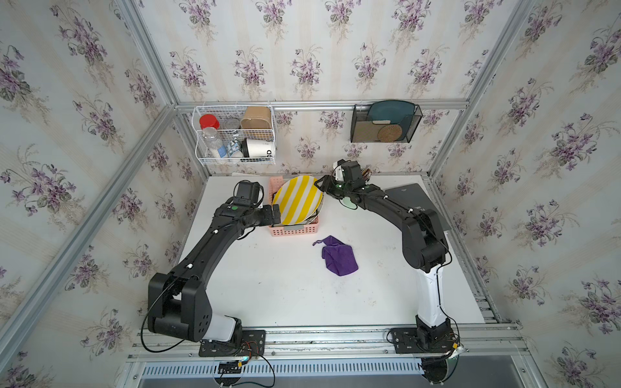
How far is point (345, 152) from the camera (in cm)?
118.5
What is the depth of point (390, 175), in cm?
124.1
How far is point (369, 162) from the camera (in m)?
1.228
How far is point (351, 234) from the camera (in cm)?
99.5
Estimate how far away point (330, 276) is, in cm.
89.6
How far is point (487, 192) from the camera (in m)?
0.899
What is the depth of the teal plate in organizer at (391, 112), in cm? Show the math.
Opposite edges: (391, 100), (391, 124)
Physical size ≈ 9.0 cm
Size in the image = 124 - 100 = 24 px
Focal length ≈ 240 px
Distance from the camera = focal length · physical size / size in the image = 240 · 9.0 / 24 = 90.0 cm
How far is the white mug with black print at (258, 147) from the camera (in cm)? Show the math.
Opposite edges: (241, 147), (274, 147)
Physical size ≈ 12.7 cm
Size in the image = 274 - 241 = 33 px
Distance from the camera = focal length · physical size / size in the image = 240 · 12.7 / 33 = 92.4 cm
